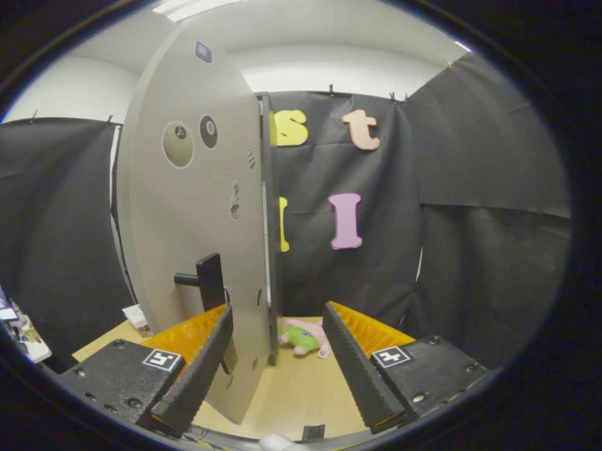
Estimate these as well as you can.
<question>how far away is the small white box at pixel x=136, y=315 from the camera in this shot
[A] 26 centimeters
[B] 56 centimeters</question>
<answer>B</answer>
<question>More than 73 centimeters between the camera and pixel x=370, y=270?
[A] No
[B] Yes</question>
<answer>B</answer>
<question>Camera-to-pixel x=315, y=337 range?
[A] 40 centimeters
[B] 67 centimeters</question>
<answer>B</answer>
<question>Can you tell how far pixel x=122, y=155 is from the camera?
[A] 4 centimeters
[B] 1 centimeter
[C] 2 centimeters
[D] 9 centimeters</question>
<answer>D</answer>
